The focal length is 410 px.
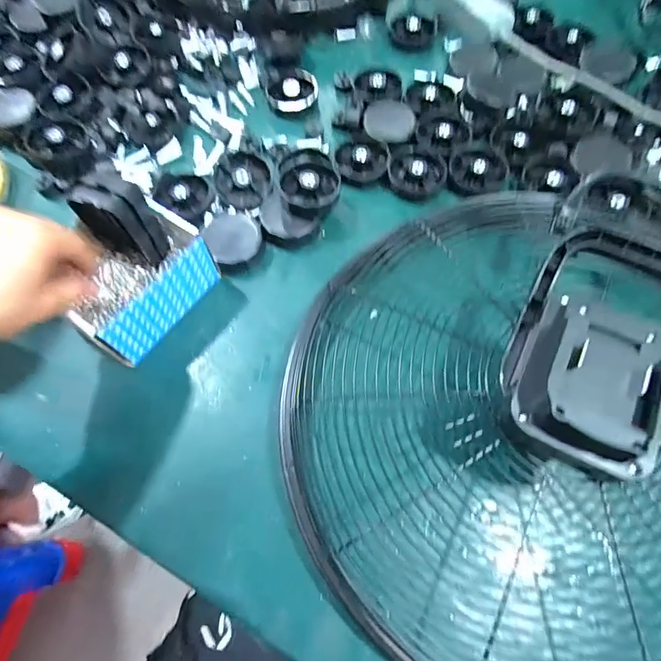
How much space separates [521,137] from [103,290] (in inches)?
19.68

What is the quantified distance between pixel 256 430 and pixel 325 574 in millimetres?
131

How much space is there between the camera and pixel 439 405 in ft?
1.23

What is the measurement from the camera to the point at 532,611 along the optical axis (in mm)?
313

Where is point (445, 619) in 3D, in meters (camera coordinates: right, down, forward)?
(0.086, 0.218, 0.310)

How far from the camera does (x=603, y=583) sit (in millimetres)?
319

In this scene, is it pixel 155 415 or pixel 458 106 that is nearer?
pixel 155 415

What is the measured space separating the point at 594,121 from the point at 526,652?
55.6 centimetres

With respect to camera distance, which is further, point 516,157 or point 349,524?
point 516,157

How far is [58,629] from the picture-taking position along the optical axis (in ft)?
2.99

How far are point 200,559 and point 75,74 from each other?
58.3cm

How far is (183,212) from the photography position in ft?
1.54

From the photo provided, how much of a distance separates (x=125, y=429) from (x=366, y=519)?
233 millimetres

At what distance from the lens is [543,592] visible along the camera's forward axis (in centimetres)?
31.8

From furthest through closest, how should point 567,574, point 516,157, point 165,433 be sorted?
point 516,157 → point 165,433 → point 567,574

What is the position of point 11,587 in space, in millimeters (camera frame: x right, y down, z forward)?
(-643, 518, 830)

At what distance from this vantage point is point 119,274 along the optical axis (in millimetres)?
413

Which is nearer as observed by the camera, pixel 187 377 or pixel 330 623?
pixel 330 623

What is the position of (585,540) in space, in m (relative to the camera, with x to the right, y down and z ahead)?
(0.206, 0.169, 0.332)

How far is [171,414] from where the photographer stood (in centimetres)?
38.7

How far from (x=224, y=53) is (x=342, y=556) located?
647 mm

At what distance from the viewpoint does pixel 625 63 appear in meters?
0.51

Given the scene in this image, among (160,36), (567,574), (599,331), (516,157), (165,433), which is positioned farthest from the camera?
(160,36)
